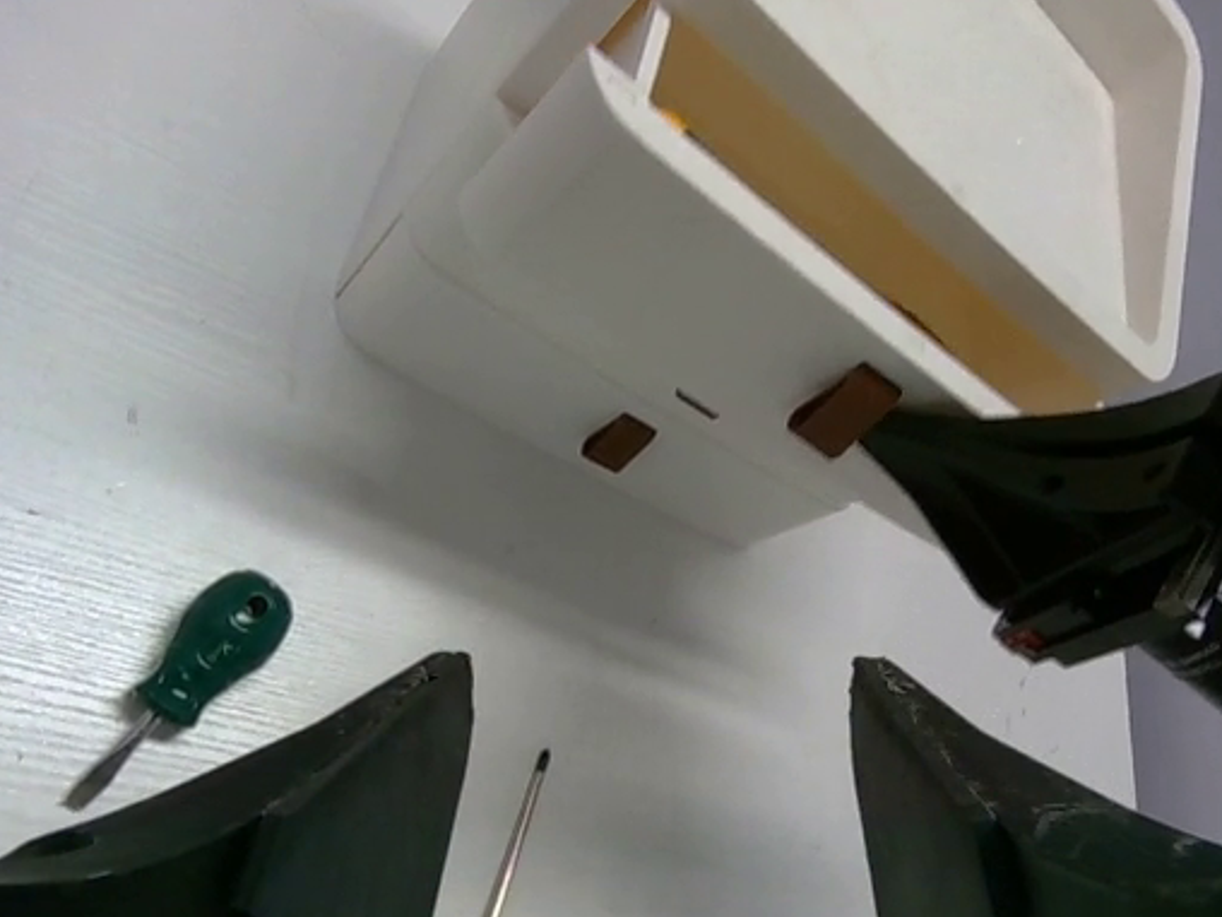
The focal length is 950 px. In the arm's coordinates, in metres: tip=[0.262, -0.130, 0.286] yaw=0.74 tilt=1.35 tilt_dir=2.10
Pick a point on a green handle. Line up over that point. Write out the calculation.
Green handle: pixel (236, 622)
Spot straight below the gripper: (171, 821)
Error right in the image ≈ 0.000 m
Error up in the image ≈ 0.069 m
Image right, in the arm's axes = (cos(yaw), sin(yaw)) = (cos(0.74), sin(0.74)) = (0.738, 0.674)
Image up, in the arm's axes = (-sin(yaw), cos(yaw)) = (-0.674, 0.738)
Move = error right * image right + error up * image up = 0.000 * (0.738, 0.674) + 0.069 * (-0.674, 0.738) = (-0.047, 0.051) m
Target = tip + move = (0.262, -0.130) + (-0.047, 0.051) = (0.215, -0.079) m
Distance to move = sqrt((-0.047)^2 + 0.051^2) = 0.069 m
Lined up to begin with (within 0.02 m)? 0.069 >= 0.02, so no
